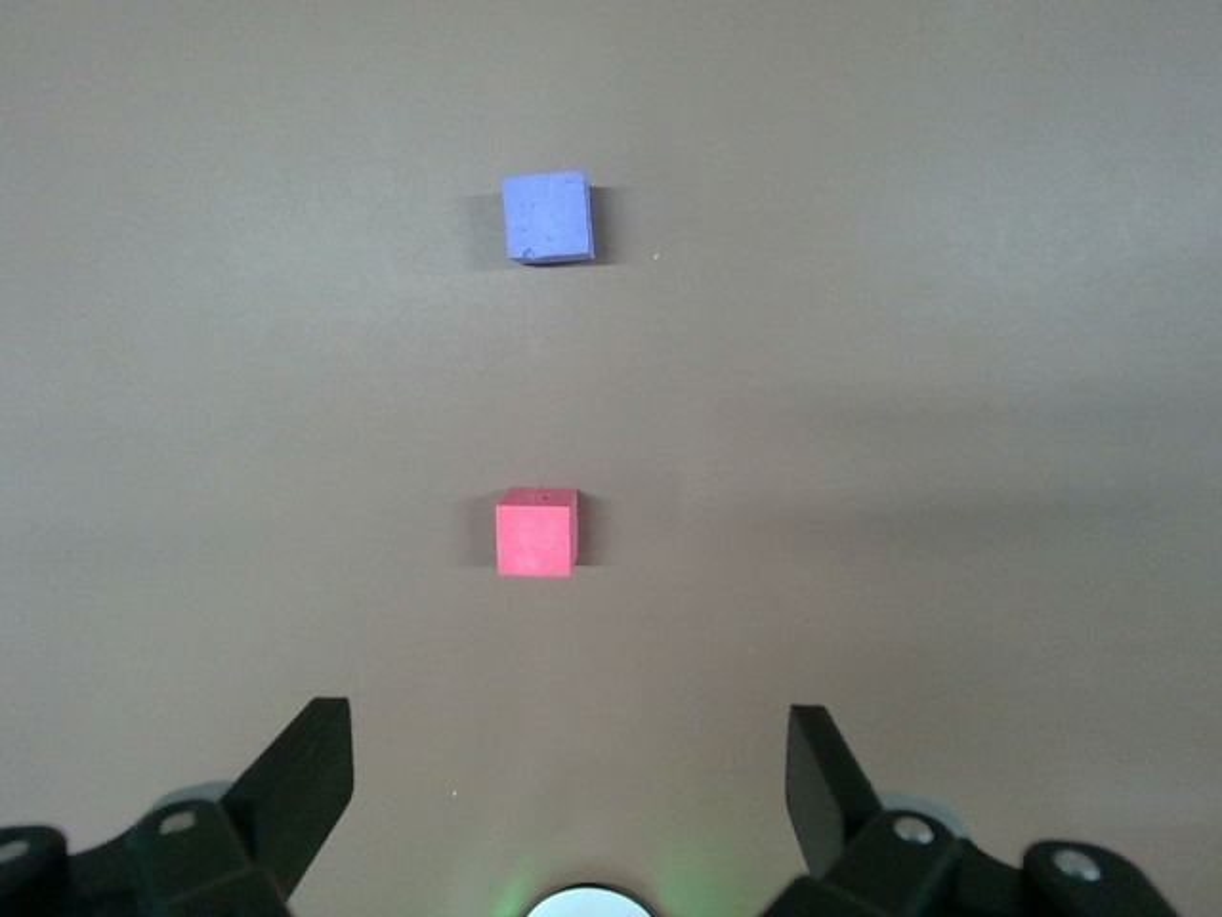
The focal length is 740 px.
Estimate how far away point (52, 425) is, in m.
0.653
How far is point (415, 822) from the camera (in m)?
0.719
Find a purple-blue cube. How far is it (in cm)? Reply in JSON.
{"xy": [548, 214], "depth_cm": 54.5}
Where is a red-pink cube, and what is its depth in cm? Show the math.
Pixel: (539, 533)
Edge pixels: (537, 488), (537, 575)
Size in pixels = 575 - 488 = 87 px
Actual size ~ 7.4 cm
Distance from the camera = focal length * actual size / size in pixels = 740 * 7.4 / 87 = 62.9 cm
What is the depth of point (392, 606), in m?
0.674
